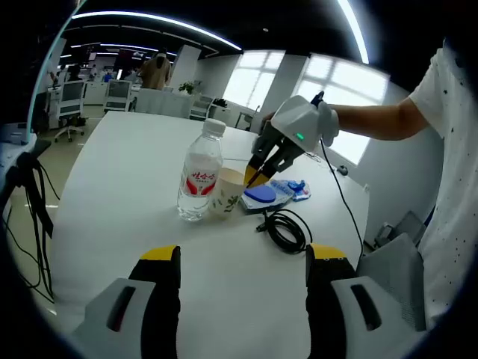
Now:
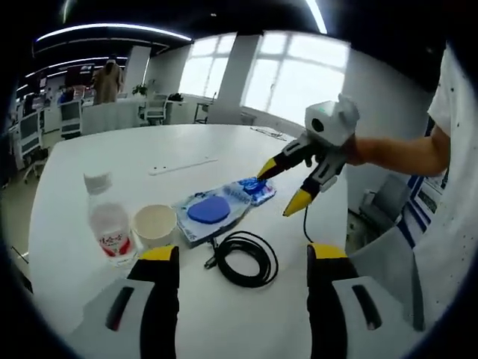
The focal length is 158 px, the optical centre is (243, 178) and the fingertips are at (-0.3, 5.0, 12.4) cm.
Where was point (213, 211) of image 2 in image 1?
[263, 194]
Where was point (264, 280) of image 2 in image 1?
[301, 249]
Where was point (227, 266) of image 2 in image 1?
[275, 230]
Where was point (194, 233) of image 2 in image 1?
[250, 204]
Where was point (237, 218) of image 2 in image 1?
[282, 203]
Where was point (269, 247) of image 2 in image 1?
[307, 225]
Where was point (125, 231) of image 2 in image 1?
[216, 173]
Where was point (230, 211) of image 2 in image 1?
[276, 197]
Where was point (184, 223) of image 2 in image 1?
[242, 195]
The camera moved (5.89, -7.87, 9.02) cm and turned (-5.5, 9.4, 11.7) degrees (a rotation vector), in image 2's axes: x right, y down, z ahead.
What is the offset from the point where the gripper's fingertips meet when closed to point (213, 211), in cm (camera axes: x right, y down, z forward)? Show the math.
Same point in image 1: (263, 194)
Lens distortion: small
Corrected for the turn = (263, 194) rotated by (5.5, -9.4, -11.7) degrees = (238, 177)
Disparity in y = 177 - 211 = -34 px
Pixels from centre = 177 - 178 = -1 px
Depth = (focal length * move down - pixels from centre * move ahead) / disparity = (158 * (-7.87) - (-1) * 9.02) / (-34) = (-1243.46 - (-9.02)) / (-34) = -1234.44 / (-34) = 36.3 cm
Right of the camera ~ -7.1 cm
Down from the camera ~ 7.8 cm
Offset = (right, down, depth) - fingertips = (-7.1, 7.8, 36.3) - (-0.3, 5.0, 12.4) = (-6.8, 2.8, 23.9) cm
Between the fingers? no
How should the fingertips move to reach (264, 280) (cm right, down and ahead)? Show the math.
Same point in image 1: (301, 249)
Lens distortion: too large to triangulate
Depth by eye ~ 23.1 cm
Right of the camera ~ 3.8 cm
Down from the camera ~ 17.9 cm
Offset = (right, down, depth) - fingertips = (3.8, 17.9, 23.1) - (-0.3, 5.0, 12.4) = (4.1, 12.9, 10.7) cm
Between the fingers? no
